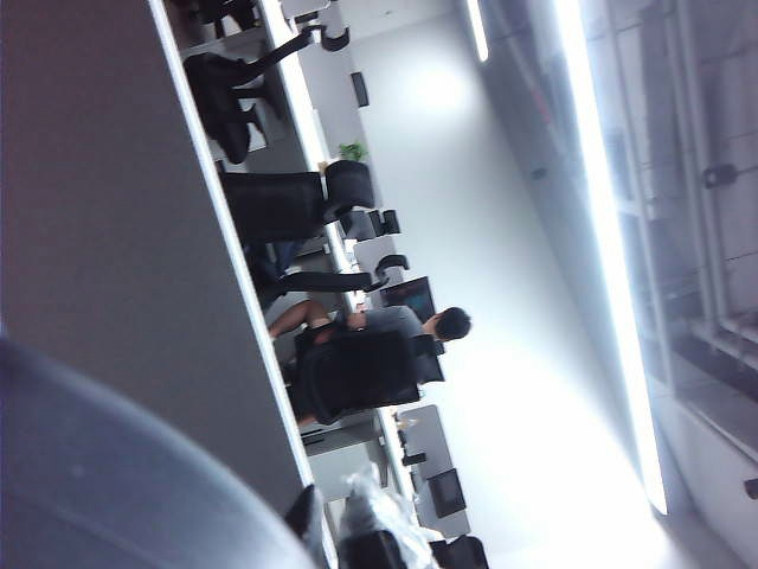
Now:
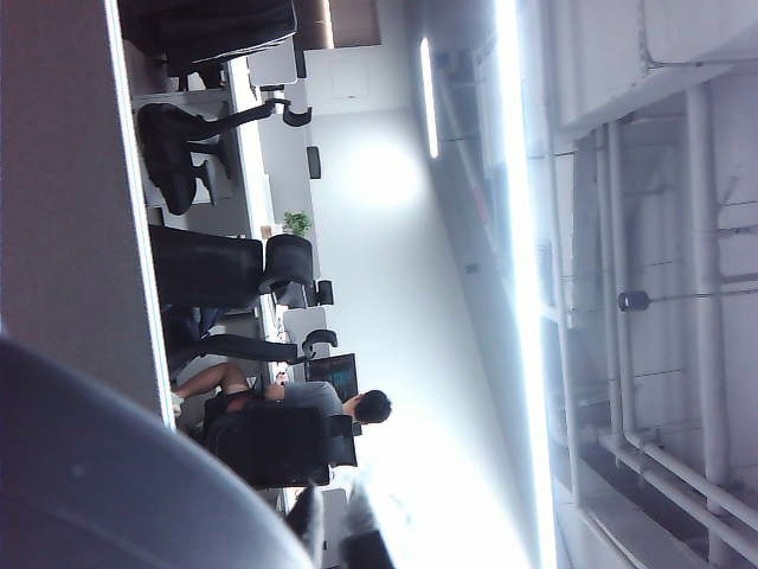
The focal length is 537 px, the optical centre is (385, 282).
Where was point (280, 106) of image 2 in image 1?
[316, 33]
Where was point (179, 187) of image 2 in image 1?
[234, 137]
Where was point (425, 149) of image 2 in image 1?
[474, 54]
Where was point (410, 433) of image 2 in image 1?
[493, 347]
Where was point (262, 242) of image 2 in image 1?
[320, 173]
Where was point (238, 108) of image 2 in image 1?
[276, 44]
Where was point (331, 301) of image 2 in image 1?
[397, 230]
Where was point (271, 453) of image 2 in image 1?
[362, 377]
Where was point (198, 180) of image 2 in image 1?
[250, 125]
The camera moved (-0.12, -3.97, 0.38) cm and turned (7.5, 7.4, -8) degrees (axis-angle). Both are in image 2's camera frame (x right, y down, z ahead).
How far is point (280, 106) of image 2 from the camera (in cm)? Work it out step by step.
In image 1: (316, 33)
Lens distortion: small
Without the rotation = (316, 33) rotated by (-7.5, -7.4, 8) degrees = (279, 98)
Disparity in y = 98 − 106 = -8 px, too small to triangulate
Estimated depth ≈ 331.1 cm
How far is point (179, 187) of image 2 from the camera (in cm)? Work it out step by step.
In image 1: (234, 137)
Lens distortion: small
Without the rotation = (234, 137) rotated by (-7.5, -7.4, 8) degrees = (179, 181)
Disparity in y = 181 − 187 = -6 px, too small to triangulate
Estimated depth ≈ 303.7 cm
